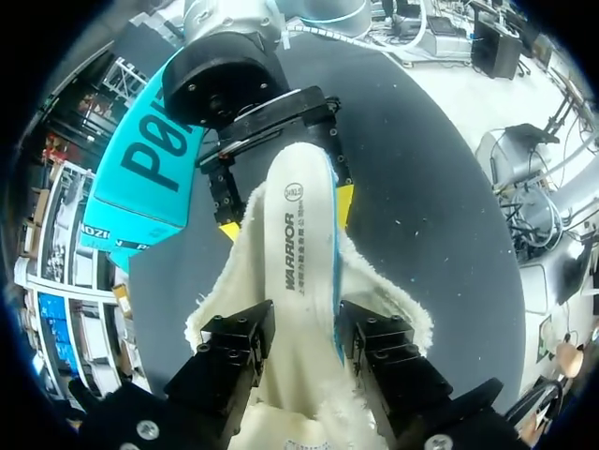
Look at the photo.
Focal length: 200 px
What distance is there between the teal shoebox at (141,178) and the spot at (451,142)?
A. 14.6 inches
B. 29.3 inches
A
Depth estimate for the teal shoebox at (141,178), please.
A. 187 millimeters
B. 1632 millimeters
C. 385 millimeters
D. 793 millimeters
A
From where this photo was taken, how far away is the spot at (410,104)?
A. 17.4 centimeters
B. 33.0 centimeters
A
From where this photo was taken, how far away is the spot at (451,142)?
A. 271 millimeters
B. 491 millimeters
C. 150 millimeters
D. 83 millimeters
C
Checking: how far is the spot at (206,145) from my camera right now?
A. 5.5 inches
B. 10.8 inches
B
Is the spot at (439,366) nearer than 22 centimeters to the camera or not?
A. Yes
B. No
A
